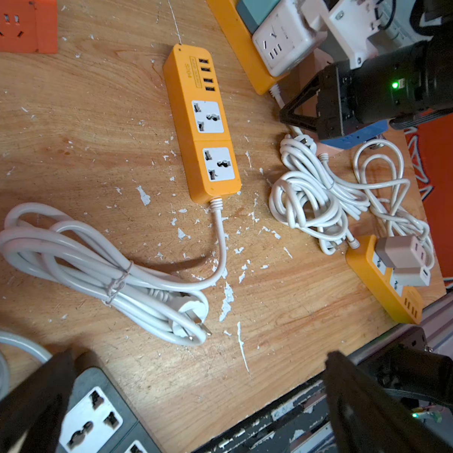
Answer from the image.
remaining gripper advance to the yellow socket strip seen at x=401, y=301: 222 millimeters
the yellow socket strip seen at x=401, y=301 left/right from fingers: right by 306 millimeters
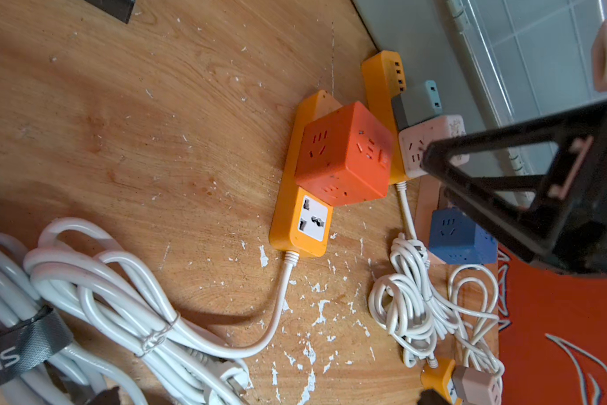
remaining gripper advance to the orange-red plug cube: 176 millimeters
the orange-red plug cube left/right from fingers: right by 64 millimeters
